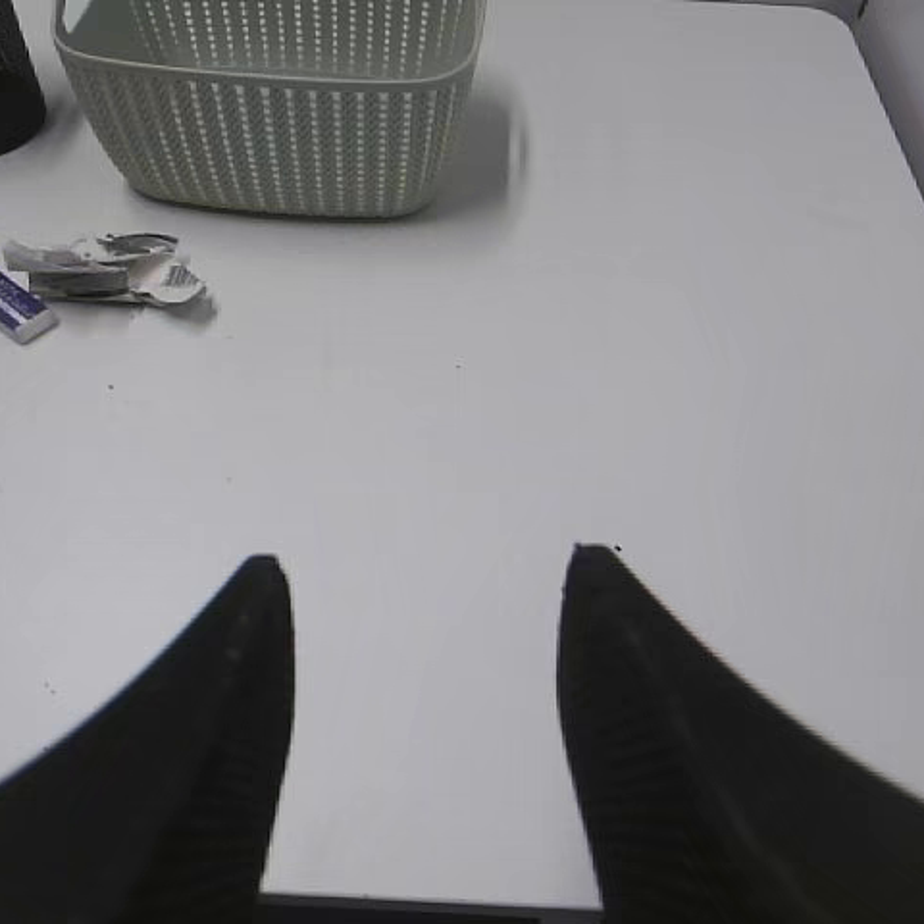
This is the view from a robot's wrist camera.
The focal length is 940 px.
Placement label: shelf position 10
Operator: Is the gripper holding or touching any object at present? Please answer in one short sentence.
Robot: The gripper is not holding any object, as the space between its fingers is empty.
Operator: fingers to the waste paper located at <112, 270> how far
Reply in plain English.
Robot: That's about 14.8 inches.
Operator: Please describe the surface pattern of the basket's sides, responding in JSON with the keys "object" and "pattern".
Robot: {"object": "basket", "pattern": "vertical woven-look ridges with rows of small holes"}
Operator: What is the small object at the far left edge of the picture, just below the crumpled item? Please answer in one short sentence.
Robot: It is a small white block with a blue sleeve, resembling an eraser.
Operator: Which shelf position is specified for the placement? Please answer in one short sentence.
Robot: The specified shelf position is 10.
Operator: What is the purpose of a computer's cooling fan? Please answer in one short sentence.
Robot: A cooling fan moves air through the computer to carry heat away from its components.
